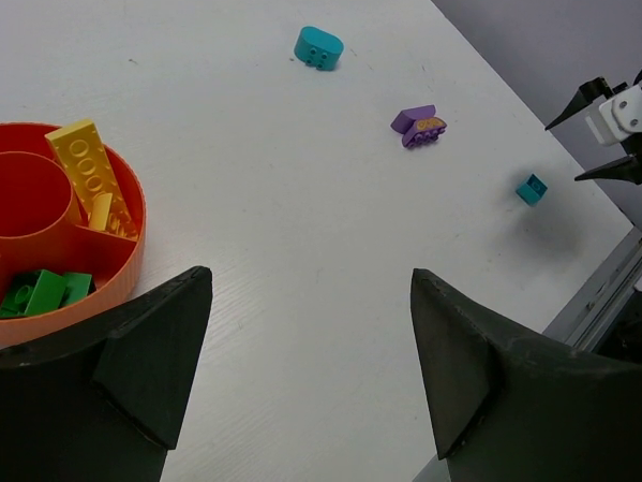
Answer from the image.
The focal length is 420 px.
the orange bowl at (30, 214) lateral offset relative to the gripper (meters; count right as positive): -0.217
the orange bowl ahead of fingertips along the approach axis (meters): 0.124
